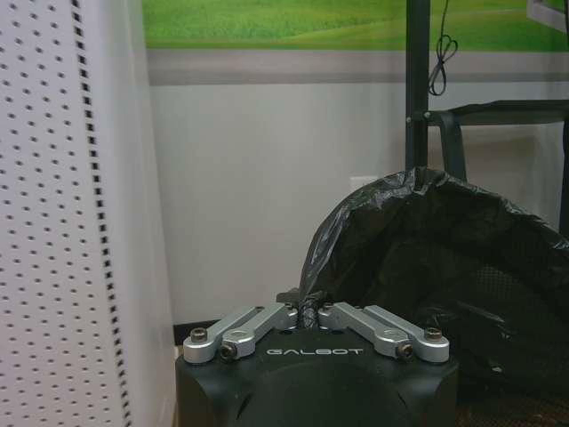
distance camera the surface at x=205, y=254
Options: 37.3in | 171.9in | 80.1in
37.3in
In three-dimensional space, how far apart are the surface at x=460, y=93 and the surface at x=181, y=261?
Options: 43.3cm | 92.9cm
92.9cm
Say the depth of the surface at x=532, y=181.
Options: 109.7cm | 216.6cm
109.7cm
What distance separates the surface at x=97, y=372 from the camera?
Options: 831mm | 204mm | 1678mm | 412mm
412mm
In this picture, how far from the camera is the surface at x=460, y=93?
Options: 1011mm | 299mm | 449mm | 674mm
1011mm
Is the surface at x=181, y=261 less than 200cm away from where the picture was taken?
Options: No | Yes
Yes
